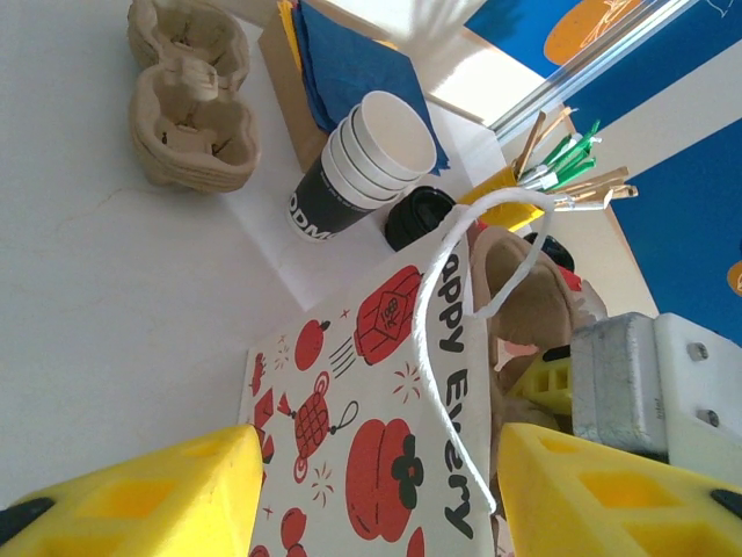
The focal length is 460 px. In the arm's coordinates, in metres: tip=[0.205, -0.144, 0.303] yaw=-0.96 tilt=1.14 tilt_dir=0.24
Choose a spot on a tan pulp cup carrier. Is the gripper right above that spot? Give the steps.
Tan pulp cup carrier: pixel (191, 127)
Spot straight below the gripper: (96, 525)
Error right in the image ≈ -0.021 m (measured parallel to the ground, though from here the point appears right of the landing spot)
Error up in the image ≈ 0.329 m
Image right, in the arm's axes = (cos(yaw), sin(yaw)) = (cos(-0.96), sin(-0.96)) = (0.574, -0.819)
Image up, in the arm's axes = (-sin(yaw), cos(yaw)) = (0.819, 0.574)
Move = error right × image right + error up × image up = -0.021 × (0.574, -0.819) + 0.329 × (0.819, 0.574) = (0.257, 0.206) m
Target = tip + move = (0.205, -0.144) + (0.257, 0.206) = (0.462, 0.062) m
Length of the move = √(0.257² + 0.206²) = 0.329 m
Lined up (within 0.02 m)? 0.329 ≥ 0.02, so no
